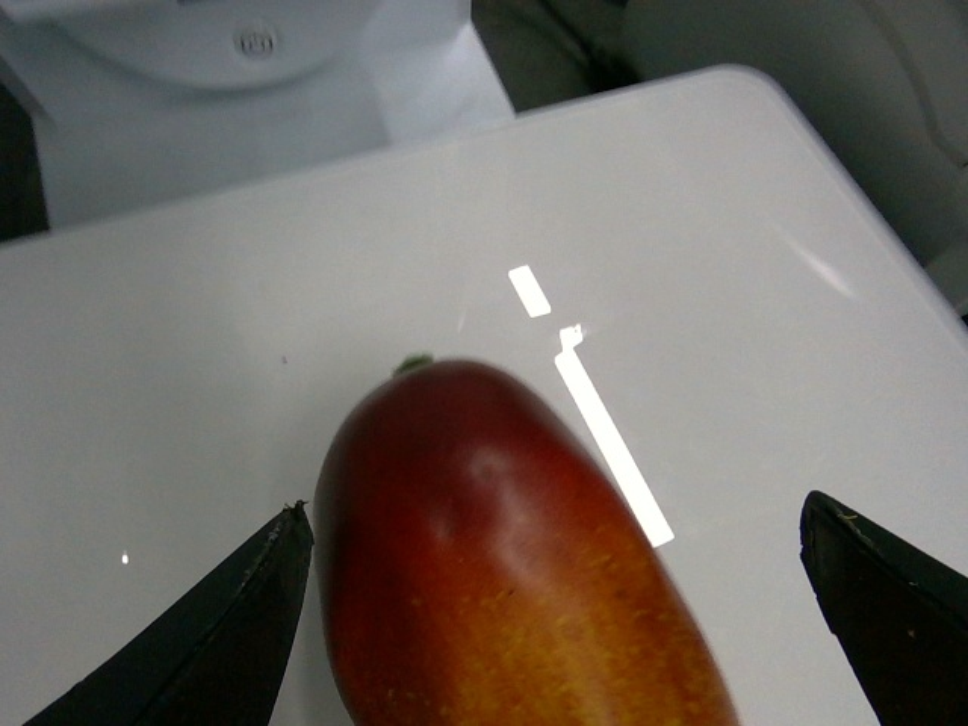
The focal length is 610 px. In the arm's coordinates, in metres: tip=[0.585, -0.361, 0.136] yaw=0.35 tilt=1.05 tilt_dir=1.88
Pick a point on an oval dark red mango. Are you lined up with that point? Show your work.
Oval dark red mango: pixel (499, 593)
Spot straight below the gripper: (553, 513)
Offset right in the picture ≈ -0.009 m
Offset up in the picture ≈ -0.014 m
Picture right, in the arm's axes = (cos(yaw), sin(yaw)) = (cos(0.35), sin(0.35)) = (0.939, 0.343)
Picture up, in the arm's axes = (-sin(yaw), cos(yaw)) = (-0.343, 0.939)
Move = offset right × picture right + offset up × picture up = -0.009 × (0.939, 0.343) + (-0.014) × (-0.343, 0.939) = (-0.004, -0.016) m
Goal = tip + move = (0.585, -0.361) + (-0.004, -0.016) = (0.581, -0.377) m
Distance to move = √((-0.004)² + (-0.016)²) = 0.016 m
Lined up (within 0.02 m)? 0.016 < 0.02, so yes
